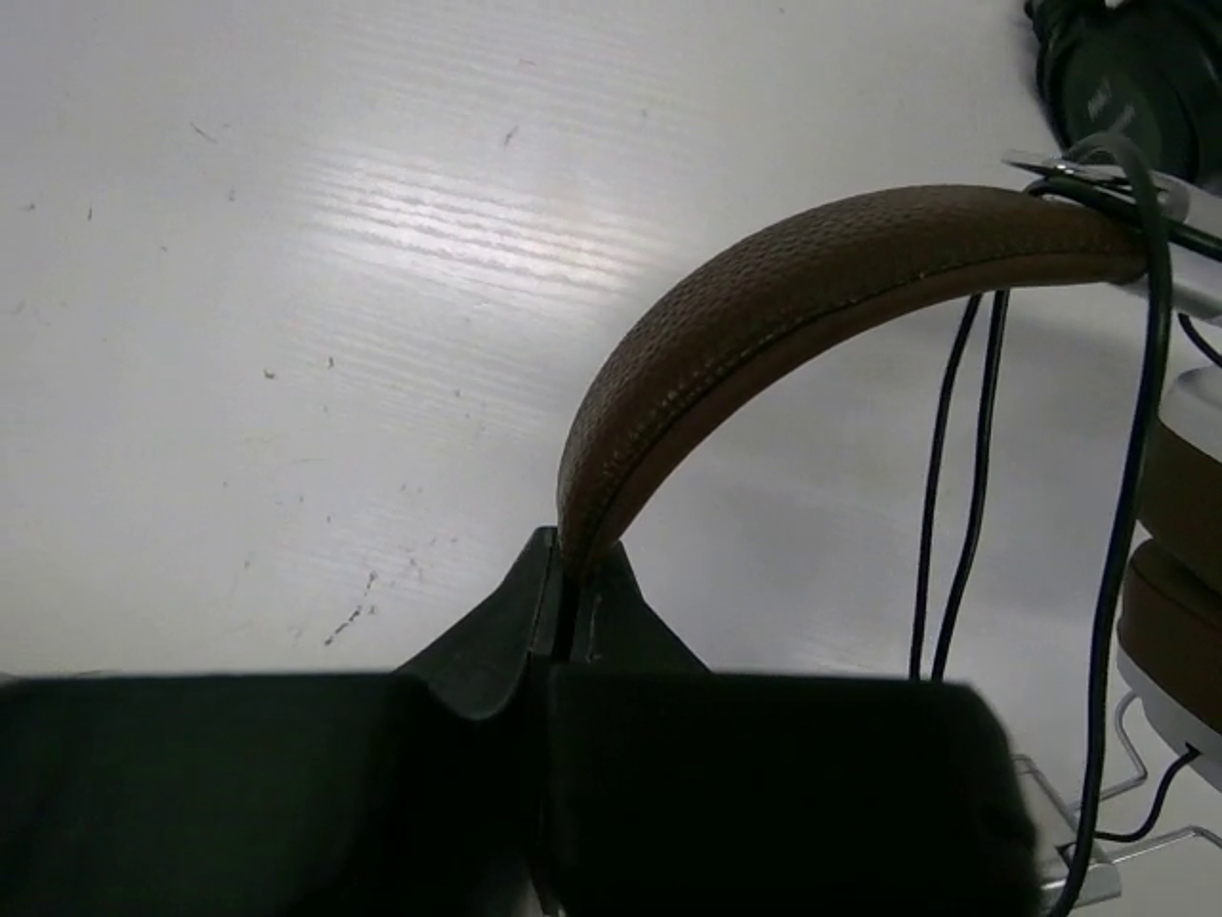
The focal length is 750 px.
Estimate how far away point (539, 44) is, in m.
0.268
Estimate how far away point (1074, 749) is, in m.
0.315
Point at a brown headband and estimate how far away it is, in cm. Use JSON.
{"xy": [850, 266], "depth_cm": 10.3}
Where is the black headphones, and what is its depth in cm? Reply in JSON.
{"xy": [1135, 67], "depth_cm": 21.7}
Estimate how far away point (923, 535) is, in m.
0.298
